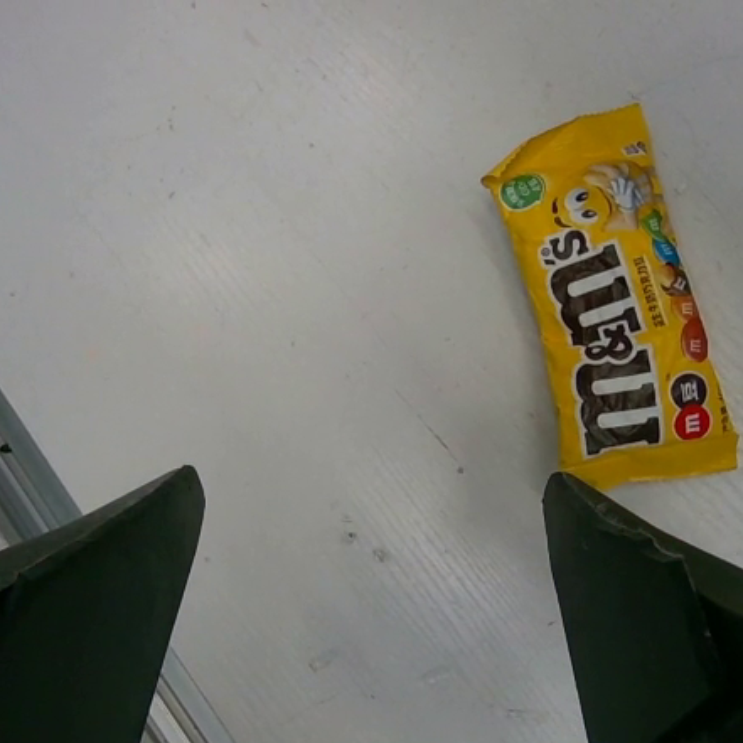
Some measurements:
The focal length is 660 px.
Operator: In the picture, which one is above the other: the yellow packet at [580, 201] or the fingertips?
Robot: the yellow packet at [580, 201]
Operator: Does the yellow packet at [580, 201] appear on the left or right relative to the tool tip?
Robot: right
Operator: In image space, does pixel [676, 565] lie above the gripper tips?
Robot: no
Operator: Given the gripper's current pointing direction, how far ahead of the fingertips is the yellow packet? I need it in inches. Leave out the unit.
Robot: 4.7
